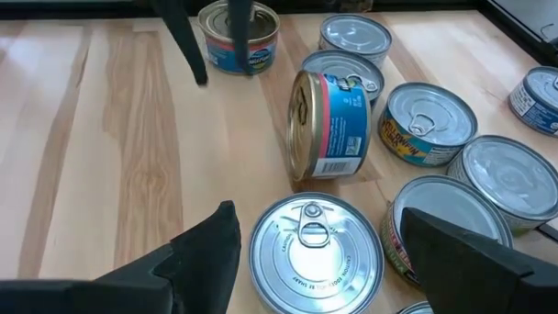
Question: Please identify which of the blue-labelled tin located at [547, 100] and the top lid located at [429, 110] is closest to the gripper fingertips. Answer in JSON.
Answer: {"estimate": "top lid"}

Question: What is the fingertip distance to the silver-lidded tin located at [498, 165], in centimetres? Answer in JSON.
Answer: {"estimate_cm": 21.8}

